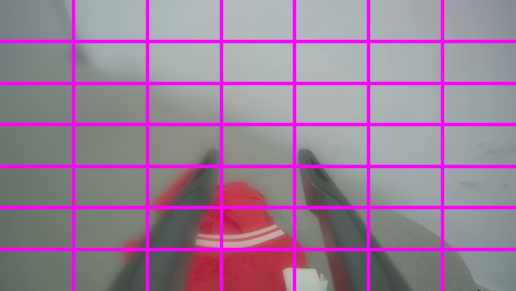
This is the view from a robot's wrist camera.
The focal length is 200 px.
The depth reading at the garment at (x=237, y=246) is 23.4 centimeters.
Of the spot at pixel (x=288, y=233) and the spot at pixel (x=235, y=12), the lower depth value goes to the spot at pixel (x=288, y=233).
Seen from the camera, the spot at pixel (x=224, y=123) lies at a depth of 66.6 centimeters.
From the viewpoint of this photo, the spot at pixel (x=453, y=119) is 36.8 centimeters away.
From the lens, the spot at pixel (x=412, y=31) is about 32.6 centimeters away.
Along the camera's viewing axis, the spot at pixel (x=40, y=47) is 70.6 centimeters out.
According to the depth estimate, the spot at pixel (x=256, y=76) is 51.2 centimeters from the camera.
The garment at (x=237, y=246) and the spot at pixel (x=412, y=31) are 44.3 centimeters apart.
